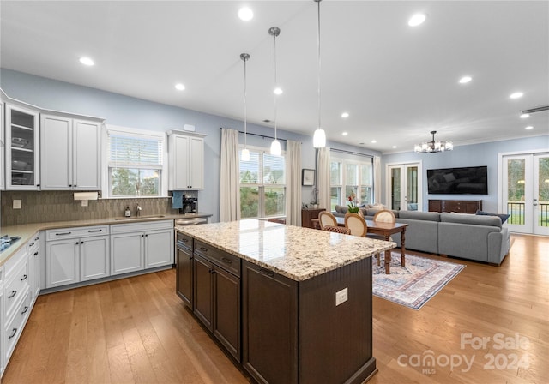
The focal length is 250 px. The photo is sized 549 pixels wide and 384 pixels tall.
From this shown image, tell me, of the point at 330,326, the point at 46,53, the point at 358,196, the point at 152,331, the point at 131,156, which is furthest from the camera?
the point at 358,196

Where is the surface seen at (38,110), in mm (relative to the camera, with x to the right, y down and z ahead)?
(-3004, -1041, 3135)

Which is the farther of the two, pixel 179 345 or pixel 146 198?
pixel 146 198

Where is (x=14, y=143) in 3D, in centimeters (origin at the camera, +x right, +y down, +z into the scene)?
(-307, -57, 291)

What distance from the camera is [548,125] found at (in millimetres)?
5750

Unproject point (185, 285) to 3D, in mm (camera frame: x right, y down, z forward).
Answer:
(-972, 1028, 2699)

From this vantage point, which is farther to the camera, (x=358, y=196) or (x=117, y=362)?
(x=358, y=196)

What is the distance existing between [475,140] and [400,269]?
613 centimetres

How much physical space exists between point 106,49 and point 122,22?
61cm

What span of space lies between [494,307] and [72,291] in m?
5.11

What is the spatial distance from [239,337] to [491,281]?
146 inches

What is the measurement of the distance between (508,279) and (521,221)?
195 inches

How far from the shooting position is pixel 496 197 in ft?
23.9

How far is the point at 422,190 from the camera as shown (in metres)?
8.84

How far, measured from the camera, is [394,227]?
3.89 meters

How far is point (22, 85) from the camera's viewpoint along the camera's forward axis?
3266 mm

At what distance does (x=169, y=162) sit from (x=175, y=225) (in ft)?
3.77

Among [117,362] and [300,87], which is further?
[300,87]

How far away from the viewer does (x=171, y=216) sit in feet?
13.5

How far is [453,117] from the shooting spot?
528cm

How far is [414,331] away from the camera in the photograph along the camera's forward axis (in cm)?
232

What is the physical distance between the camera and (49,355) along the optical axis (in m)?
2.01

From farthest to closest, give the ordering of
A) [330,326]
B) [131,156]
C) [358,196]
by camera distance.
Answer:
[358,196] → [131,156] → [330,326]
